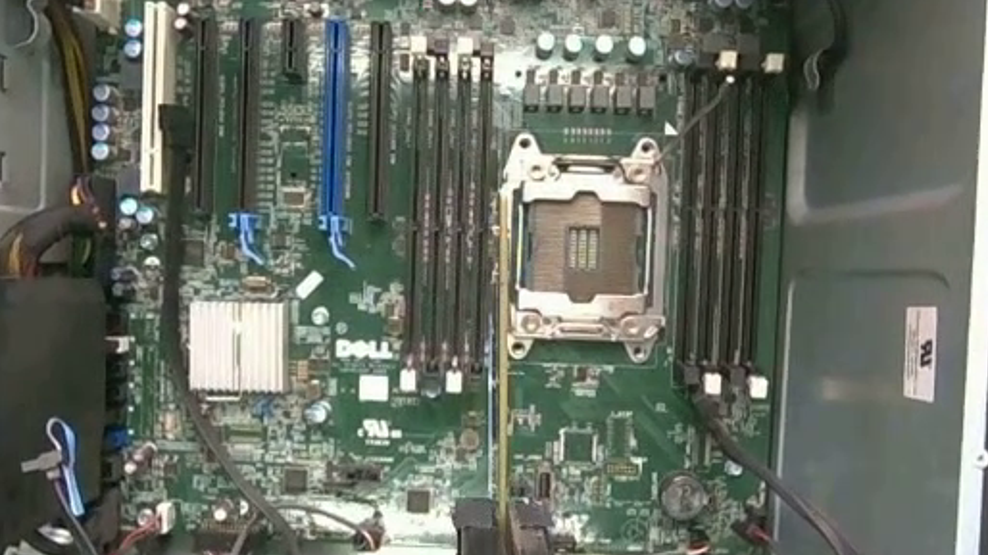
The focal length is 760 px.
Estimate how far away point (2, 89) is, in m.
0.30
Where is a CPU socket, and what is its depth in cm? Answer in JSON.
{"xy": [589, 225], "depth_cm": 34.9}
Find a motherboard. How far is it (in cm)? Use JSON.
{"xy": [469, 277], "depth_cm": 35.1}
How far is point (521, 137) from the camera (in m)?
0.35
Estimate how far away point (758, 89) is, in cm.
34.4
